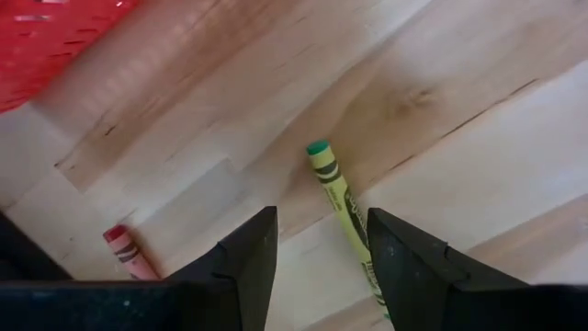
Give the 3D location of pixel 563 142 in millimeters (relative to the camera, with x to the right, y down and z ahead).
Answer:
(92, -9, 101)

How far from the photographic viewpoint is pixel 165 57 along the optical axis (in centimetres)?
10.9

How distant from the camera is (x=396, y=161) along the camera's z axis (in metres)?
0.111

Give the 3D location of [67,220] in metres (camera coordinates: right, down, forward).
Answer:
(-0.110, 0.025, 0.141)

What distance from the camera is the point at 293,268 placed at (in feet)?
0.438

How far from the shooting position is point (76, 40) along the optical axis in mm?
97

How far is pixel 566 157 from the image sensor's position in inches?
4.03

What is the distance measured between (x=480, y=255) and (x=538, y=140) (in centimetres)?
4.9

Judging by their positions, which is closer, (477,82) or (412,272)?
(412,272)

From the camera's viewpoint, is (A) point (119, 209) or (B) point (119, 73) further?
(A) point (119, 209)

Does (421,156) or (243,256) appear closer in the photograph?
(243,256)

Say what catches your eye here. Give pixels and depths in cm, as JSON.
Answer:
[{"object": "yellow-green wax crayon", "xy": [342, 197], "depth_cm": 11.5}]

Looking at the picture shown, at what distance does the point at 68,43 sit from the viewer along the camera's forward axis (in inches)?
3.73

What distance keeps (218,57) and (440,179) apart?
9.3 cm

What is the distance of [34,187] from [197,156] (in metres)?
0.084

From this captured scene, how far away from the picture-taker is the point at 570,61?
92mm

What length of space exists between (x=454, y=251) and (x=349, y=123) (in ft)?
0.180

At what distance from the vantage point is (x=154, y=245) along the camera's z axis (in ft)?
0.458
